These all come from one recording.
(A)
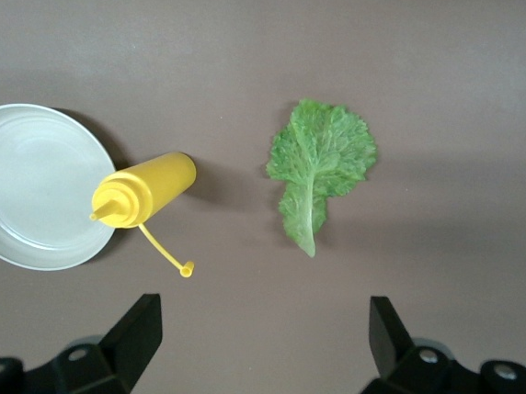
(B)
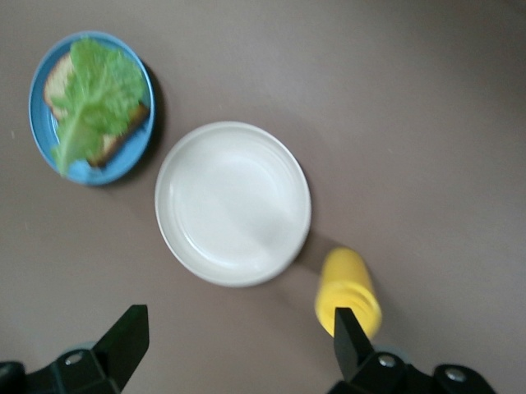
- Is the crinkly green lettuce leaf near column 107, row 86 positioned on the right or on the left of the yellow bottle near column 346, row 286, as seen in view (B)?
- left
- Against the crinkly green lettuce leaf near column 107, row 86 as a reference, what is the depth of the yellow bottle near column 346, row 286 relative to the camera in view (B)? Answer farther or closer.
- closer
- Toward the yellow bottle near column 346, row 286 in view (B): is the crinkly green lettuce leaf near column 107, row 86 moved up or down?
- down
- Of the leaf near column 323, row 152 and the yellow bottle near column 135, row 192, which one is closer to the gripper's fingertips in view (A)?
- the yellow bottle
